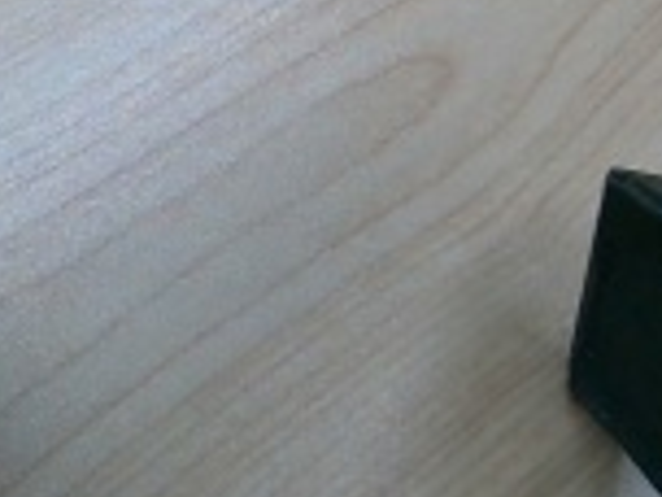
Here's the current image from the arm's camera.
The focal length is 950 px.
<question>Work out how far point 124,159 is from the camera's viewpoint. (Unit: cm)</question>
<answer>It's 11.0 centimeters away.</answer>
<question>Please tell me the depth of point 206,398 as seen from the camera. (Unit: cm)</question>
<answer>About 10.0 centimeters.</answer>
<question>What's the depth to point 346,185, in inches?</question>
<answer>Around 4.5 inches.</answer>
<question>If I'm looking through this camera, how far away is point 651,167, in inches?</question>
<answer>Roughly 4.8 inches.</answer>
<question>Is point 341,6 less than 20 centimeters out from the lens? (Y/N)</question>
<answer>Y</answer>
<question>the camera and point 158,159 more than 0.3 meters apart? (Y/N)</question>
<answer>N</answer>
